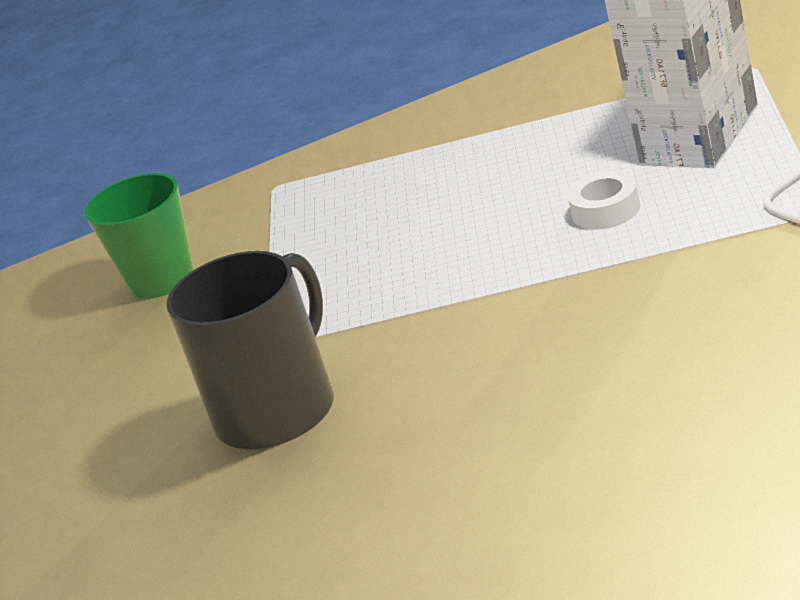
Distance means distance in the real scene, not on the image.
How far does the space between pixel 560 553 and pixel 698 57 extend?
0.45 meters

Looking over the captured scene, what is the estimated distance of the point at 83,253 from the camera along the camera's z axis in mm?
1550

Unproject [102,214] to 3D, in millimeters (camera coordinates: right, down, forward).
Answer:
(-236, -68, 1460)

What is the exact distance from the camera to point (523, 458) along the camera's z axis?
1162mm

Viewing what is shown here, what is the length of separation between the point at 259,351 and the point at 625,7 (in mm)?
387

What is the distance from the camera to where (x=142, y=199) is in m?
1.48

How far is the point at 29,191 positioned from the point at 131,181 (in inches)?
74.03

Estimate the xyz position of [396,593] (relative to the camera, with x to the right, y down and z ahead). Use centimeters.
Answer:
(-0.2, 17.3, 108.5)

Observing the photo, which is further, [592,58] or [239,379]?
[592,58]

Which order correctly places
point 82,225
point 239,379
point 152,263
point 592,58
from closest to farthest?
1. point 239,379
2. point 152,263
3. point 592,58
4. point 82,225

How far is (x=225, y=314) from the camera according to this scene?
128.1 cm

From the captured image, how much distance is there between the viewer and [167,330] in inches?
55.43

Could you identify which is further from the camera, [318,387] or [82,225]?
[82,225]

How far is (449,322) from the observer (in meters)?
1.32

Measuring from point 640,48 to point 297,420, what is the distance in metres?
0.39

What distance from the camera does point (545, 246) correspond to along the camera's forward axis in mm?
1367

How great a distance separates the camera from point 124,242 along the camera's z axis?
1419mm

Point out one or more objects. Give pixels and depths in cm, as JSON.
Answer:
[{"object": "mug", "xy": [255, 350], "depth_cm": 120.4}]
